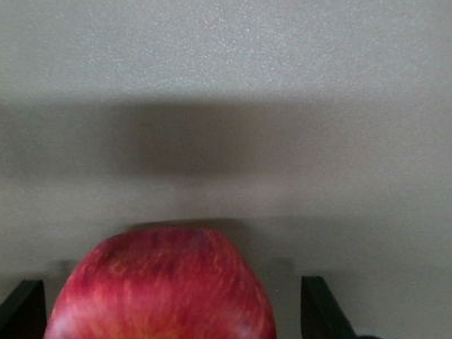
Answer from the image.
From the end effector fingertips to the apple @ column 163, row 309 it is 6 centimeters.
